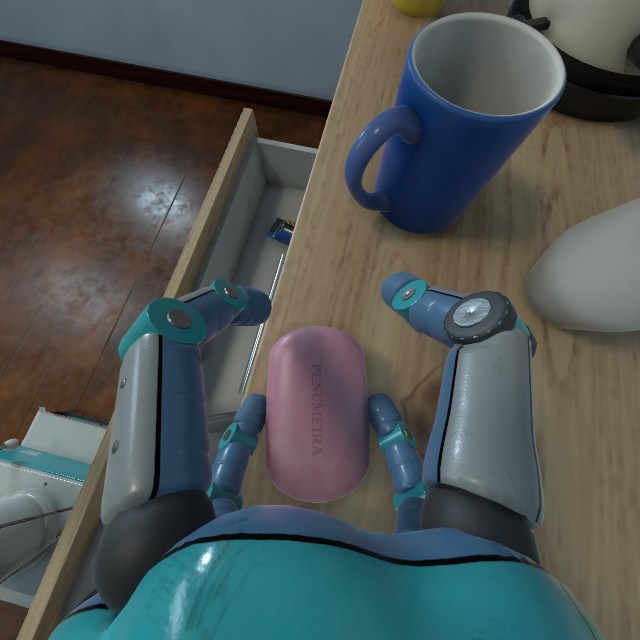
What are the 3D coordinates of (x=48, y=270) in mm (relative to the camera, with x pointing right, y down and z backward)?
(-1119, -204, -1067)

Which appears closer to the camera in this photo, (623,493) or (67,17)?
(623,493)

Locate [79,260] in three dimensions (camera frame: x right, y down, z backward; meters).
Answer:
(-1.005, -0.249, -1.081)

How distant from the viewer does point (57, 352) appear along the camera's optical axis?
0.976m

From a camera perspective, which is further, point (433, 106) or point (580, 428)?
point (580, 428)

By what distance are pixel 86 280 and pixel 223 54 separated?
3.816 feet

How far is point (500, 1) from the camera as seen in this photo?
300 mm

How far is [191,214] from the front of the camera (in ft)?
3.773

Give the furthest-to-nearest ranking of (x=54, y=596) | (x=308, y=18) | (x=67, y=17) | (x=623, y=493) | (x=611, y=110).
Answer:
(x=67, y=17) → (x=308, y=18) → (x=54, y=596) → (x=611, y=110) → (x=623, y=493)

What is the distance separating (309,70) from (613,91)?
1.323 meters

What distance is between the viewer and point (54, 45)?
129.8cm

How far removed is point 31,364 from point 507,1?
1545mm

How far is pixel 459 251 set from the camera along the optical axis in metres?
0.209

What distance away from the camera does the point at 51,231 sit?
3.666 ft

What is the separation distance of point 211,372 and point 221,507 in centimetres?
43.2

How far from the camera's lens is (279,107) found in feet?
4.333

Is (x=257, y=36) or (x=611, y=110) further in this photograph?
(x=257, y=36)

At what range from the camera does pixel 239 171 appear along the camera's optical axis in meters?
0.491

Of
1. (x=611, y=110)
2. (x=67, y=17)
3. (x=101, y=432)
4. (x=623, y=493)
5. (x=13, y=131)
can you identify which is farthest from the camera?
(x=13, y=131)

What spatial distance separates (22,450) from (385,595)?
117.2cm

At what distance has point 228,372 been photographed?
19.34 inches

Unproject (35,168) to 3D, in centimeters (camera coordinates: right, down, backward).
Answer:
(-132.7, -70.7, -120.8)

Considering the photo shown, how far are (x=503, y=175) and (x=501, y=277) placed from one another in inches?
4.00
